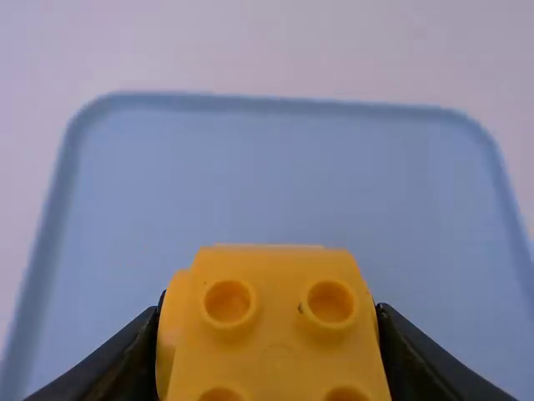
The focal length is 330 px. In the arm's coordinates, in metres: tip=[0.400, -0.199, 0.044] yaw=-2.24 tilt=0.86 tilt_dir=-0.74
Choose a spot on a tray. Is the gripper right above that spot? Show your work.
Tray: pixel (275, 175)
Spot straight below the gripper: (270, 324)
Gap right in the image ≈ 0.010 m
Gap up in the image ≈ 0.090 m
Image right, in the arm's axes = (cos(yaw), sin(yaw)) = (cos(-2.24), sin(-2.24)) = (-0.620, -0.784)
Image up, in the arm's axes = (-sin(yaw), cos(yaw)) = (0.784, -0.620)
Move = gap right * image right + gap up * image up = 0.010 * (-0.620, -0.784) + 0.090 * (0.784, -0.620) = (0.064, -0.064) m
Target = tip + move = (0.400, -0.199) + (0.064, -0.064) = (0.464, -0.263) m
Distance to move = sqrt(0.064^2 + (-0.064)^2) = 0.091 m
Lined up (within 0.02 m)? 0.091 >= 0.02, so no
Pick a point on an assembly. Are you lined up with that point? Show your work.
Assembly: pixel (277, 327)
Spot straight below the gripper: (270, 324)
Gap right in the image ≈ 0.000 m
Gap up in the image ≈ -0.002 m
Image right, in the arm's axes = (cos(yaw), sin(yaw)) = (cos(-2.24), sin(-2.24)) = (-0.620, -0.784)
Image up, in the arm's axes = (-sin(yaw), cos(yaw)) = (0.784, -0.620)
Move = gap right * image right + gap up * image up = 0.000 * (-0.620, -0.784) + (-0.002) * (0.784, -0.620) = (-0.002, 0.001) m
Target = tip + move = (0.400, -0.199) + (-0.002, 0.001) = (0.398, -0.198) m
Distance to move = sqrt((-0.002)^2 + 0.001^2) = 0.002 m
Lined up (within 0.02 m)? 0.002 < 0.02, so yes
